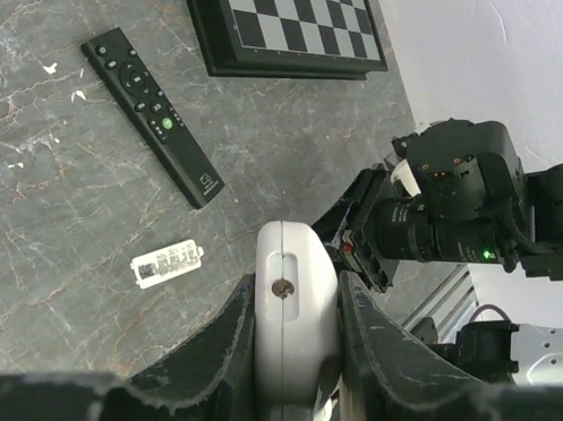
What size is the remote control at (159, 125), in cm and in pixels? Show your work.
Actual span ≈ 14.9 cm
Edges: (98, 36), (210, 199)
Apparent span = sqrt((210 - 98)^2 + (199 - 36)^2) = 198 px
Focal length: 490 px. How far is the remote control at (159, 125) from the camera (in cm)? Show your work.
Distance = focal length * actual span / apparent span = 490 * 14.9 / 198 = 36.9 cm
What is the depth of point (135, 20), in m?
0.40
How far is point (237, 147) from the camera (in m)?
0.47
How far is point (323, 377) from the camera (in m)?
0.11
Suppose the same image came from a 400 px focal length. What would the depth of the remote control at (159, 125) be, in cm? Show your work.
Distance = focal length * actual span / apparent span = 400 * 14.9 / 198 = 30.1 cm
